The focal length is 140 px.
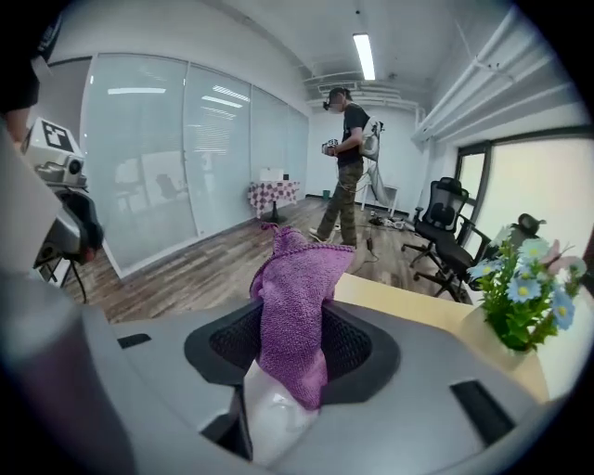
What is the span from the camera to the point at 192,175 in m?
1.477

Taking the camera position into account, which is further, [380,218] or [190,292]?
[380,218]

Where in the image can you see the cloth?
(297, 307)

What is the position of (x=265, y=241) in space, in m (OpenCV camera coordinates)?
(-0.365, 0.107, 1.857)

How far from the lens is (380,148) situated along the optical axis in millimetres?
2934

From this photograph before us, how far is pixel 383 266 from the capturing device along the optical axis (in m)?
1.403

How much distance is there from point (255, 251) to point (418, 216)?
2.068 metres

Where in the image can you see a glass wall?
(187, 168)

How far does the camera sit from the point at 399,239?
199.6 centimetres

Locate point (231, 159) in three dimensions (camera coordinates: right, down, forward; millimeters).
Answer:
(-931, -1130, 1886)

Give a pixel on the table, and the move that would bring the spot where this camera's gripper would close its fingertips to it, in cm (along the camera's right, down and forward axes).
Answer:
[408,301], offset (20.5, 6.4, 8.0)

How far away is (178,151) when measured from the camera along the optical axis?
122.5 cm

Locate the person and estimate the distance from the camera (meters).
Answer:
[348,159], 1.104 meters

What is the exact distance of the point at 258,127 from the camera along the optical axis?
82.21 inches

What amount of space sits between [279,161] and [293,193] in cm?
124.4

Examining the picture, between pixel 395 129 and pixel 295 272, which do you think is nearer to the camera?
pixel 295 272

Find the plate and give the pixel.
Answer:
(274, 418)

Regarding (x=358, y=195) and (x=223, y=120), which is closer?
(x=223, y=120)

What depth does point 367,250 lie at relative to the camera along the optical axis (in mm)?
1693

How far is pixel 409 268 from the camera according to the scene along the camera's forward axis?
1.342 m

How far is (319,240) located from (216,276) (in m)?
1.283

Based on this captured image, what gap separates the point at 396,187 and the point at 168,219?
419.0cm
